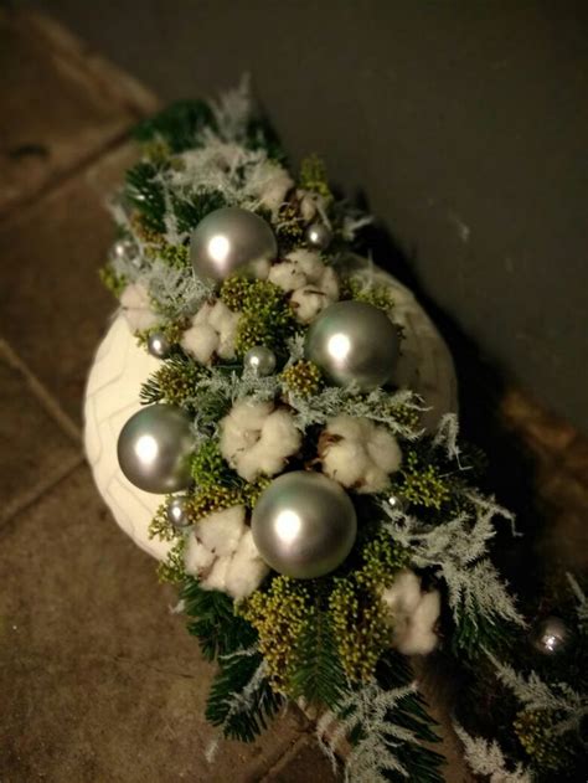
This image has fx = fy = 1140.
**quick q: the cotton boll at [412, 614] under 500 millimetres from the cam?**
No

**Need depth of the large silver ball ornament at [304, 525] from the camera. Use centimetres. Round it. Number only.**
69

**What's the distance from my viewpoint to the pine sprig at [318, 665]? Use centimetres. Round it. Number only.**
70

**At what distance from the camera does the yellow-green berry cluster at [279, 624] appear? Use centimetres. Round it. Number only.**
70

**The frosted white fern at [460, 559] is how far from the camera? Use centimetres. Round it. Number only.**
73

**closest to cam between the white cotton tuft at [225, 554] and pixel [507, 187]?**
white cotton tuft at [225, 554]

